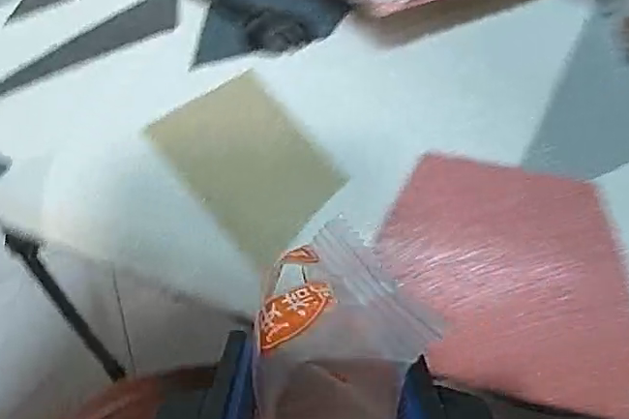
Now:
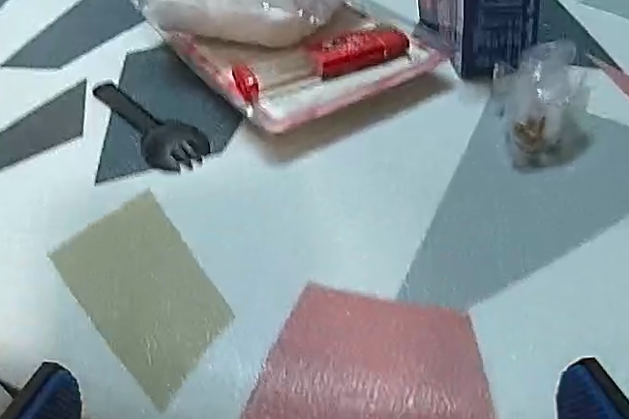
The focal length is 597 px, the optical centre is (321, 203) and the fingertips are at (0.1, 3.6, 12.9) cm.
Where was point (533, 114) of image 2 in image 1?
out of view
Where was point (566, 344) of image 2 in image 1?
out of view
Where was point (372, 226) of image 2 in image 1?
[487, 104]
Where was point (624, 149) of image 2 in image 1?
out of view
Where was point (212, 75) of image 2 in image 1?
out of view
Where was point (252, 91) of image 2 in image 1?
out of view
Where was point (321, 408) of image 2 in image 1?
[443, 269]
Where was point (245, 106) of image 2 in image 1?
out of view
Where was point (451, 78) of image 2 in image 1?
out of view
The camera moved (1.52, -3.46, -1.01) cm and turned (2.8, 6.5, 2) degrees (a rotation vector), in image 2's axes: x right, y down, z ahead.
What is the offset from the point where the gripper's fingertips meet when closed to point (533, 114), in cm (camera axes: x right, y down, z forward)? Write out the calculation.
Same point in image 1: out of view, so can't triangulate
Depth ~ 22.7 cm
Right of the camera ~ 8.5 cm
Down from the camera ~ -3.6 cm
Offset = (right, down, depth) - fingertips = (8.5, -3.6, 22.7) - (0.1, 3.6, 12.9) = (8.4, -7.2, 9.8) cm
Would the fingertips close on that exact spot? no
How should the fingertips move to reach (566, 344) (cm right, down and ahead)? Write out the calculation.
Same point in image 1: out of view, so can't triangulate
Depth ~ 16.9 cm
Right of the camera ~ 7.5 cm
Down from the camera ~ 4.4 cm
Offset = (right, down, depth) - fingertips = (7.5, 4.4, 16.9) - (0.1, 3.6, 12.9) = (7.4, 0.8, 4.0) cm
Would the fingertips close on that exact spot? no
